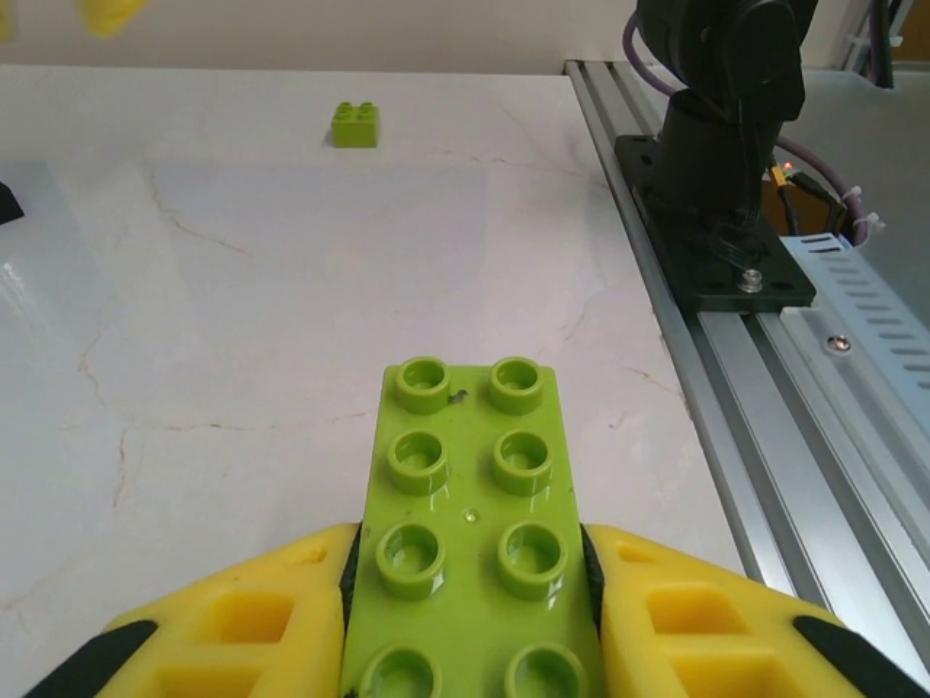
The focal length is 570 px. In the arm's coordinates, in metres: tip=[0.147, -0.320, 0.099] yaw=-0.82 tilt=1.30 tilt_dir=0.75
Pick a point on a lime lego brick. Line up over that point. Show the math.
Lime lego brick: at (468, 538)
Where the gripper would land: (475, 561)
Gap right in the image ≈ -0.001 m
Gap up in the image ≈ -0.005 m (as if seen from straight overhead; perspective puts the point's pixel above the landing spot)
Image right, in the arm's axes = (cos(yaw), sin(yaw)) = (cos(-0.82), sin(-0.82)) = (0.682, -0.731)
Image up, in the arm's axes = (-sin(yaw), cos(yaw)) = (0.731, 0.682)
Move = gap right × image right + gap up × image up = -0.001 × (0.682, -0.731) + (-0.005) × (0.731, 0.682) = (-0.004, -0.003) m
Target = tip + move = (0.147, -0.320) + (-0.004, -0.003) = (0.143, -0.323) m
Length of the move = √((-0.004)² + (-0.003)²) = 0.005 m
Lined up before moving (within 0.02 m)? 0.005 < 0.02, so yes
